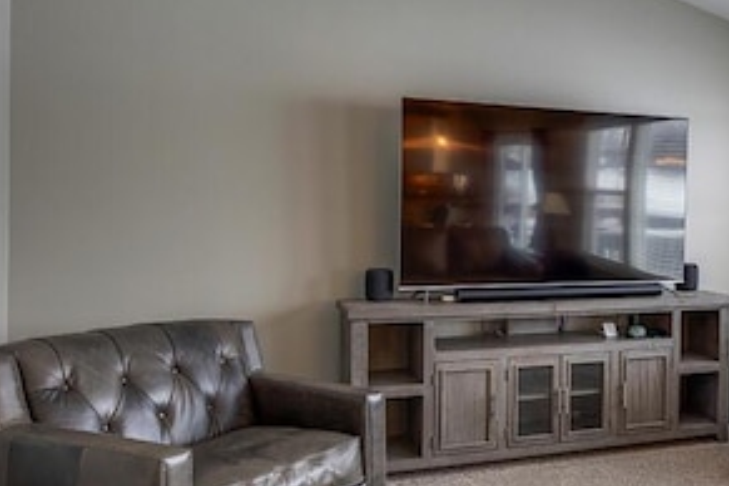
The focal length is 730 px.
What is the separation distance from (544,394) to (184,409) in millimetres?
1731

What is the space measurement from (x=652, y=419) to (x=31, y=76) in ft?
11.3

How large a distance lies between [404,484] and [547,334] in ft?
3.68

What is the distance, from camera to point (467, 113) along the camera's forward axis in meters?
3.69

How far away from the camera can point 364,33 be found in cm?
391

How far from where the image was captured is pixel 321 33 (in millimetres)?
3873

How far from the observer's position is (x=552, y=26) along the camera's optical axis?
13.4 ft

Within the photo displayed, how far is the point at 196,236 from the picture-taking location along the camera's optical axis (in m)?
3.78

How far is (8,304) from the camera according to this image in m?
3.64

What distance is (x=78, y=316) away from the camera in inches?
146

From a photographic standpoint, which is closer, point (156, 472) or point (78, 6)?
point (156, 472)

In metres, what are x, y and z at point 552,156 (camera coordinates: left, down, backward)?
(-1.01, -0.46, -3.77)

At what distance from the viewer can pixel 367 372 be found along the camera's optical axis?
356cm

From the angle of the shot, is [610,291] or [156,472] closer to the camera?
[156,472]

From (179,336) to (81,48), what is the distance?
1509 millimetres

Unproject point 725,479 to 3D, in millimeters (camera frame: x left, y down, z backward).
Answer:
(-1687, 1112, -3224)

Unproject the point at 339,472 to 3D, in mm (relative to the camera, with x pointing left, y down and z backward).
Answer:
(61, 772, -2602)

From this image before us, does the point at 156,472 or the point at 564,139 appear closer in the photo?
the point at 156,472

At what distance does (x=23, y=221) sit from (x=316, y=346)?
4.69ft

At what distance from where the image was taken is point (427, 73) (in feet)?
13.0

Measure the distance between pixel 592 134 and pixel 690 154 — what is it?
937 millimetres
